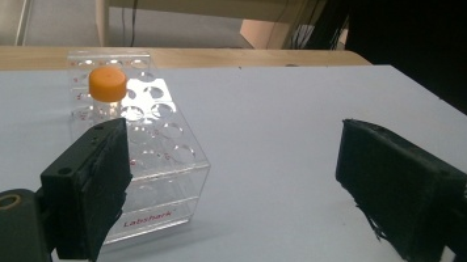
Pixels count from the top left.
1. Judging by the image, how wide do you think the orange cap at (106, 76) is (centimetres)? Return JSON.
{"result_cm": 1.9}
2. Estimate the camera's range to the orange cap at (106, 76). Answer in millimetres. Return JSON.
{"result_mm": 159}
